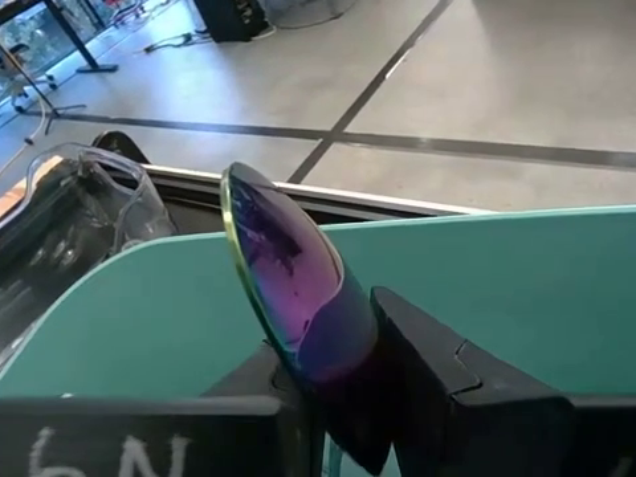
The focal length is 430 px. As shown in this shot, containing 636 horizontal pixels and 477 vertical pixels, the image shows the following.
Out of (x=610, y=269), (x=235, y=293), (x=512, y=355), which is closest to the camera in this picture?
(x=610, y=269)

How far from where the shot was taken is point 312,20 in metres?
2.975

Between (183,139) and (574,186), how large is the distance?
1.944m

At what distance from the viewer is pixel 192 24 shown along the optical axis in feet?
12.387

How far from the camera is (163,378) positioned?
21.9 cm

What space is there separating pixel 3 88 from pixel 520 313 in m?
4.665

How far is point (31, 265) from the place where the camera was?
0.448 meters

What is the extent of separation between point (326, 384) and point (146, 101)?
3334mm

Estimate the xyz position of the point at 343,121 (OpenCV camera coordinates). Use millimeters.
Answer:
(121, -547, 2000)

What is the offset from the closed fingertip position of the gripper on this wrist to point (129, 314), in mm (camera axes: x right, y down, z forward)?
(-99, 18, 92)

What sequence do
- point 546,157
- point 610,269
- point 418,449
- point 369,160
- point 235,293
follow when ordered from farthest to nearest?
point 369,160 → point 546,157 → point 235,293 → point 610,269 → point 418,449

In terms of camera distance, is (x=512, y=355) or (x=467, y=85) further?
(x=467, y=85)

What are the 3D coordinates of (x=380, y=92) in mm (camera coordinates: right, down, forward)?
(302, -704, 2056)

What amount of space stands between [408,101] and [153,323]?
1905 mm

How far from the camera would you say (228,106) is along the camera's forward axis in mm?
2521

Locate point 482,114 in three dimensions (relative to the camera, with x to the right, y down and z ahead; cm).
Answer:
(65.6, -49.3, 169.8)

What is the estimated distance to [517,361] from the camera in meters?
0.185

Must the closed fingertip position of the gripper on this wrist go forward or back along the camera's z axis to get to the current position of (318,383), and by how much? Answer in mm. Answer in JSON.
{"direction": "back", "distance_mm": 42}

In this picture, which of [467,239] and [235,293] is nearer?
[467,239]

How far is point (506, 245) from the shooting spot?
0.477 ft

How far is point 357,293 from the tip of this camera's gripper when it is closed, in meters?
0.029

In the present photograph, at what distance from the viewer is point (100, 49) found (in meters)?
4.179

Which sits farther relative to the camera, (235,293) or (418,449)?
(235,293)

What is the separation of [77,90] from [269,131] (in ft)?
8.571

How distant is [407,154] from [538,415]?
5.620 ft

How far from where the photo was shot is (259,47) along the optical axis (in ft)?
9.804

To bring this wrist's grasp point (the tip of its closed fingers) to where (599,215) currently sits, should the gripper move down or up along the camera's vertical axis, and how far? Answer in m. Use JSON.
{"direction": "up", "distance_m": 0.024}
